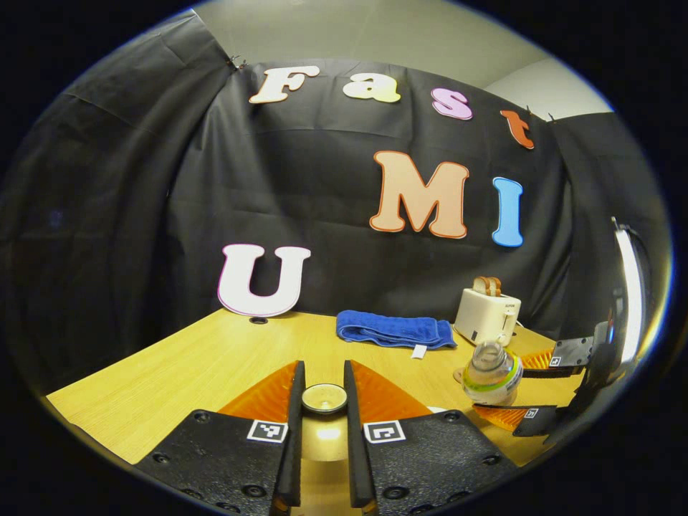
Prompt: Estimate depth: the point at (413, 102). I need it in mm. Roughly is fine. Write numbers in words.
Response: seven hundred two millimetres

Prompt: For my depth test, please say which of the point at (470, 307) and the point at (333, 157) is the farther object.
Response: the point at (333, 157)

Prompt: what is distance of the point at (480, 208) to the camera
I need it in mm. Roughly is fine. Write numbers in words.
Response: six hundred ninety-nine millimetres

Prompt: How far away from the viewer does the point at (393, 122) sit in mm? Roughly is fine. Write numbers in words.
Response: seven hundred fifteen millimetres

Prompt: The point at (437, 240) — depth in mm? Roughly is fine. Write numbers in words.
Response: seven hundred eighteen millimetres

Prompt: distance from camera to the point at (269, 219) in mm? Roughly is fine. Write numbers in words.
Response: seven hundred forty-eight millimetres

